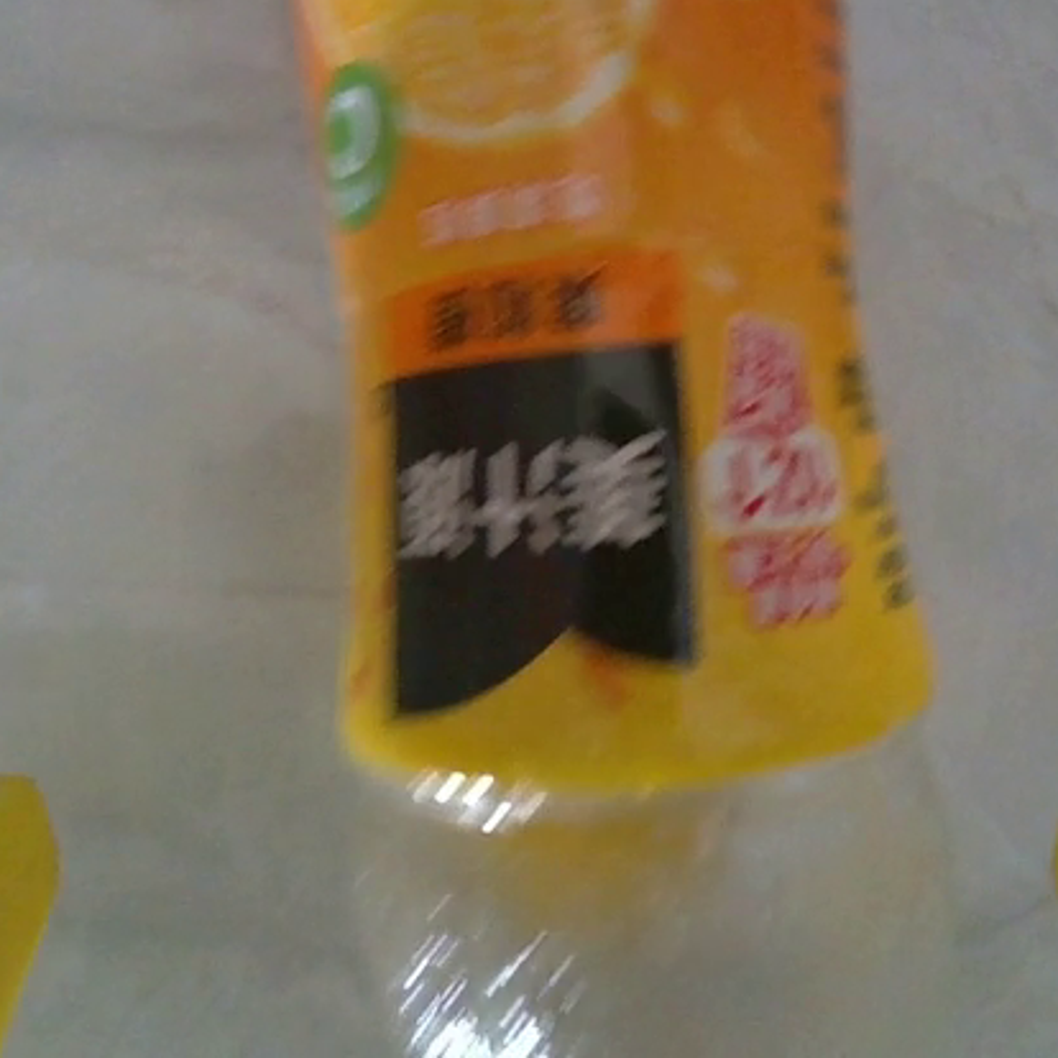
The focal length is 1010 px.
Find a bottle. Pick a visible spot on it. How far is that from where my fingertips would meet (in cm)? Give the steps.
Where the fingertips would meet: at (553, 827), depth ≈ 9.3 cm
Bottle: at (637, 660), depth ≈ 8.2 cm
Forward = object depth − fingertip depth = 8.2 − 9.3 = -1.1 cm
Right of the fingertips ≈ 0.7 cm
Down from the fingertips ≈ -1.8 cm
Total distance = √(forward² + right² + down²) = √((-1.1)² + 0.7² + (-1.8)²) = 2.2 cm
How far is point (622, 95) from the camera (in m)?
0.08
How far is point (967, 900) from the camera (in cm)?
15.5
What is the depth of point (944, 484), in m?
0.16
